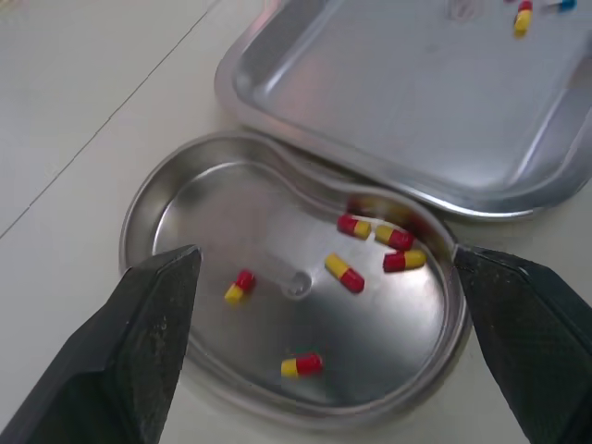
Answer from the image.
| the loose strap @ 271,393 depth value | No loose strap in view |
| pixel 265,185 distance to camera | 20.8 cm |
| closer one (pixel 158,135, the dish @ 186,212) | The dish @ 186,212 |
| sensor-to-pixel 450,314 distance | 15.4 cm |
